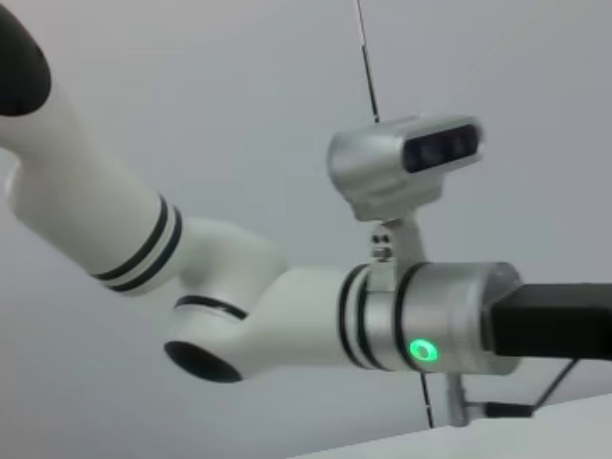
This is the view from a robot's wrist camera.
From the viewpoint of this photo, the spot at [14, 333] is 84.2 centimetres away.
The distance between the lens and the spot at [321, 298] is 57.3 centimetres.
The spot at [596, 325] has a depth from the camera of 48.6 centimetres.
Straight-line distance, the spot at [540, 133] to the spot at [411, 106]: 10.8 centimetres.
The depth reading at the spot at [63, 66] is 82.2 centimetres.
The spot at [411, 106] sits 82.2 centimetres from the camera.
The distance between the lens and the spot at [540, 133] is 82.6 centimetres.
